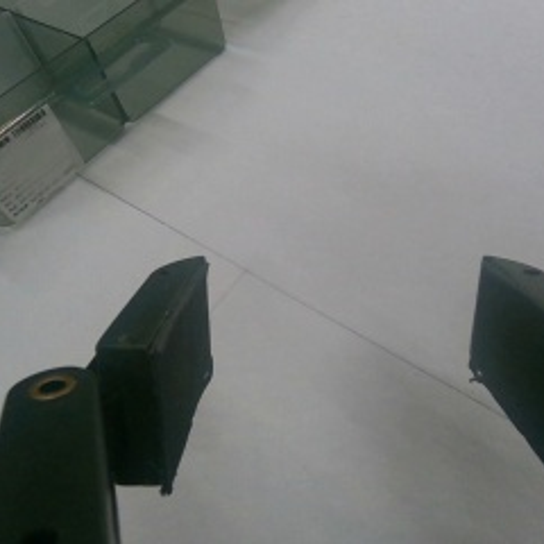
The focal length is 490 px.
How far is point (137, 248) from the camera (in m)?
0.170
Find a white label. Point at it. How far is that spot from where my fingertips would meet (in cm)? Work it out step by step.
Where the fingertips would meet: pixel (335, 300), depth ≈ 11.2 cm
White label: pixel (21, 168), depth ≈ 17.1 cm
Ahead = object depth - fingertip depth = 17.1 - 11.2 = 5.9 cm
Right of the fingertips ≈ -10.4 cm
Down from the fingertips ≈ -4.2 cm
Distance = √(ahead² + right² + down²) = √(5.9² + (-10.4)² + (-4.2)²) = 12.7 cm
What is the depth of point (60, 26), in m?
0.203
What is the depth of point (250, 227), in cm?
16.8
